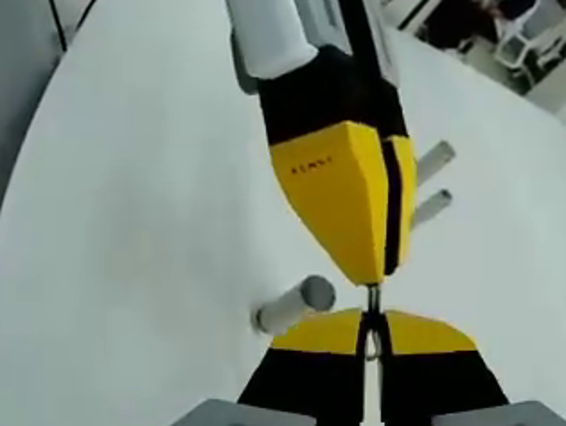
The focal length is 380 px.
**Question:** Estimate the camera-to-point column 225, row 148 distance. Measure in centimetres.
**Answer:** 28.3

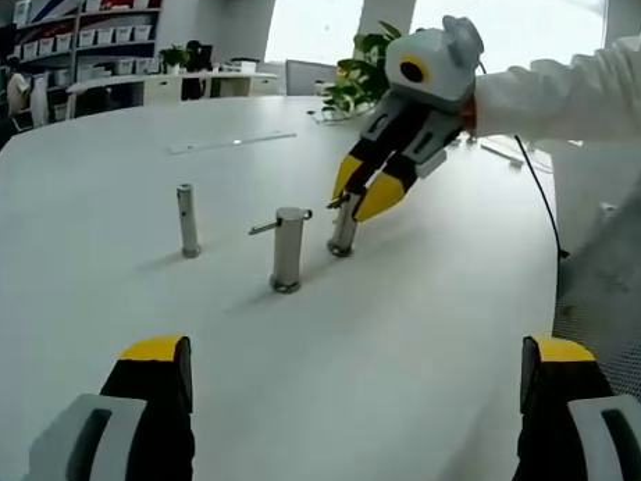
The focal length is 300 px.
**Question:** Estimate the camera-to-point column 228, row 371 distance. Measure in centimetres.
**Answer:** 16.3

